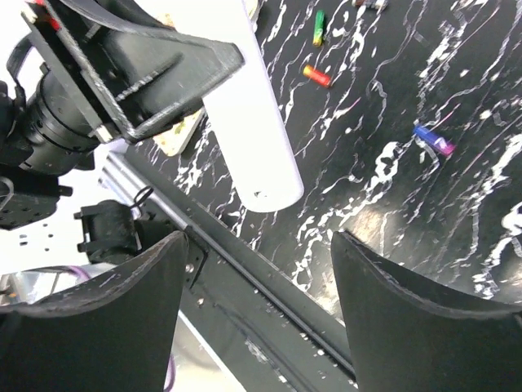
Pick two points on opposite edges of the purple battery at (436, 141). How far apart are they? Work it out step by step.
Actual size ≈ 4.4 cm
Endpoints: (415, 127), (451, 152)
Size in the image = √((451 − 415)² + (152 − 127)²) = 44 px
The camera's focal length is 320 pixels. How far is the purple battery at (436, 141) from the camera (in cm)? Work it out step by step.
Depth = focal length × actual size ÷ size in the image = 320 × 4.4 ÷ 44 = 32.0 cm
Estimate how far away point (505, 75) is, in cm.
29.2
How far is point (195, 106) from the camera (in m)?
0.219
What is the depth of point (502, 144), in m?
0.286
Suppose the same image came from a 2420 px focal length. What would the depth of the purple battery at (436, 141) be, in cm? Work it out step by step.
Depth = focal length × actual size ÷ size in the image = 2420 × 4.4 ÷ 44 = 242.0 cm
